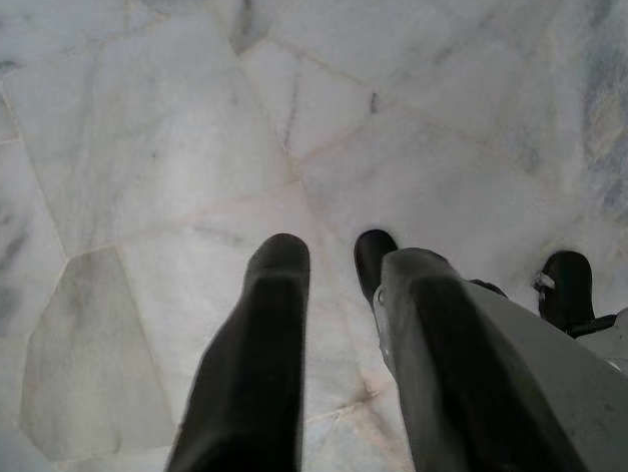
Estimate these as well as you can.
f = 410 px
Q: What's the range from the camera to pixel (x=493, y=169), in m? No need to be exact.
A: 0.62 metres
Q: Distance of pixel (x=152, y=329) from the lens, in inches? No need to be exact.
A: 26 inches
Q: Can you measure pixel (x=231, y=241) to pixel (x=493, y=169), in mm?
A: 421 millimetres
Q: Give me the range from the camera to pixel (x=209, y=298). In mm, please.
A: 658 millimetres
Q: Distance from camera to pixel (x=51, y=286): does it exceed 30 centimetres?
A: Yes
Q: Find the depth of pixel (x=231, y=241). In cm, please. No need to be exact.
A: 65 centimetres
